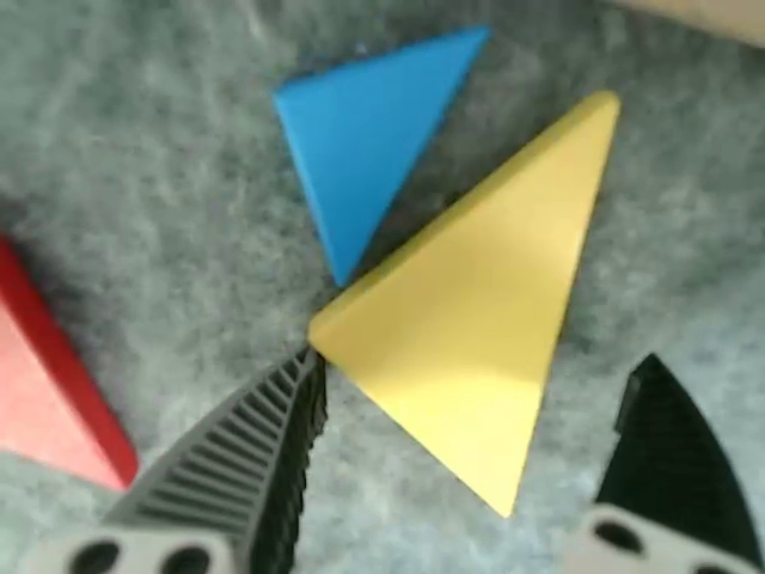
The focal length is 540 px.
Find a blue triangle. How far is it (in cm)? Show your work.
Pixel: (360, 122)
Opposite edges: (287, 83), (416, 158)
Apparent span = √((416 − 287)² + (158 − 83)²) = 149 px
Real span ≈ 2.3 cm
Distance from the camera = focal length × real span / apparent span = 540 × 2.3 / 149 = 8.3 cm
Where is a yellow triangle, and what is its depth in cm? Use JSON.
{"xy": [445, 334], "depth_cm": 10.2}
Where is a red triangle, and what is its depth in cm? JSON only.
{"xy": [56, 421], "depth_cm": 10.2}
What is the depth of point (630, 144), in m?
0.096
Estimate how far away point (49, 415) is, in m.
0.102
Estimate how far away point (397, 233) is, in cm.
9.9
